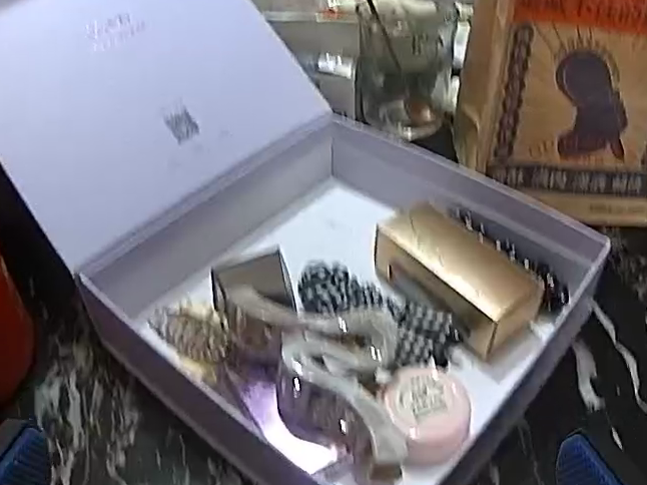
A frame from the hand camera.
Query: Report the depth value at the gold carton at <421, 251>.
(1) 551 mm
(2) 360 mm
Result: (2) 360 mm
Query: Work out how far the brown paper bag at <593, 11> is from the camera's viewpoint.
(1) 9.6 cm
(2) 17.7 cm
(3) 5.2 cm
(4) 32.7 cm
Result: (4) 32.7 cm
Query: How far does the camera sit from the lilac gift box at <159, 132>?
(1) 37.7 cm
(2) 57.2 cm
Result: (1) 37.7 cm
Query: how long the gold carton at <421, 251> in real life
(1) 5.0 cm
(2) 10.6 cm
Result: (2) 10.6 cm
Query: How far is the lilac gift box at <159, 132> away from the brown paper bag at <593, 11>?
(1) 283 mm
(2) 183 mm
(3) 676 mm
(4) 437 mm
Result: (1) 283 mm
